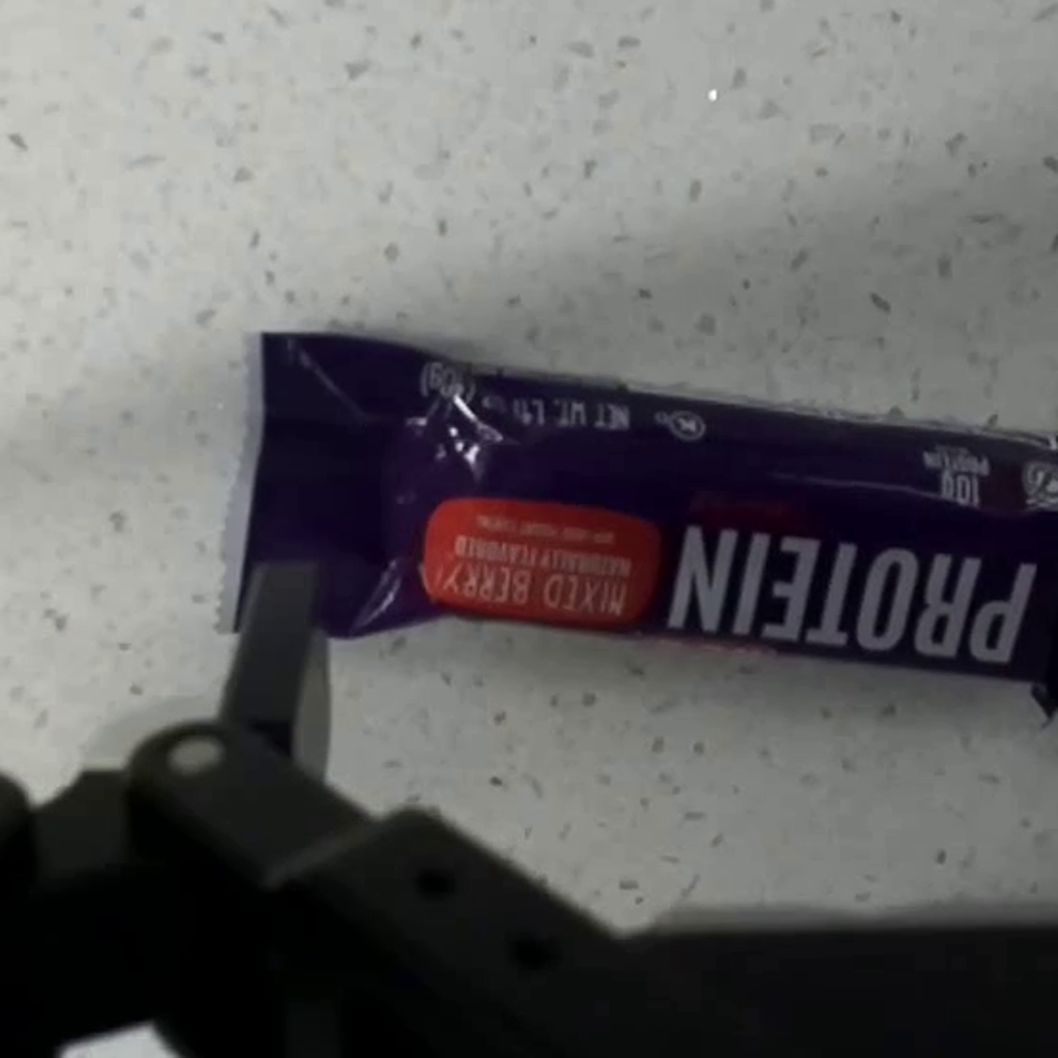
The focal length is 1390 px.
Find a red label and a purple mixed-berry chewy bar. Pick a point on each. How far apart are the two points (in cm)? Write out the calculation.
Red label: pixel (549, 564), depth ≈ 21.1 cm
Purple mixed-berry chewy bar: pixel (489, 491), depth ≈ 20.9 cm
Difference in the image plane ≈ 1.4 cm
Depth difference = 21.1 - 20.9 = 0.2 cm
Distance = sqrt(difference in the image plane^2 + depth difference^2) = sqrt(1.4^2 + 0.2^2) = 1.4 cm
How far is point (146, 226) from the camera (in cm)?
21.0
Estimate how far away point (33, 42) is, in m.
0.201
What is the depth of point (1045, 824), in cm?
25.0
